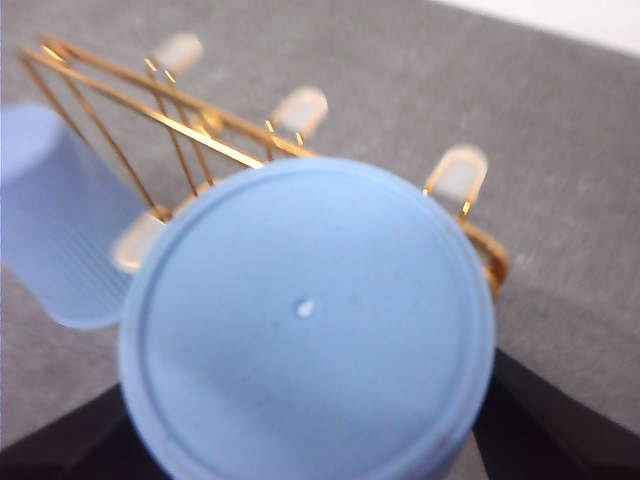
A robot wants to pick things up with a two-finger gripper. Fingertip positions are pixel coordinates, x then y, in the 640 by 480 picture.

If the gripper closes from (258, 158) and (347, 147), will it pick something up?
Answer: Yes

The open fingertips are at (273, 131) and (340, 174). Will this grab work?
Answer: Yes

